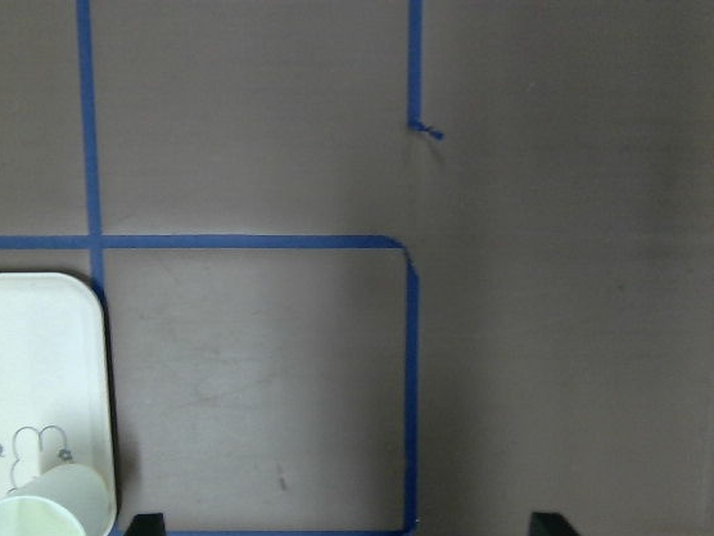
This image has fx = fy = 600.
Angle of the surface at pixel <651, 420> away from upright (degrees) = 90
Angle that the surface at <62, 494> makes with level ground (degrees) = 82
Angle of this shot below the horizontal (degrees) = 84
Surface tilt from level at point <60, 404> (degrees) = 1
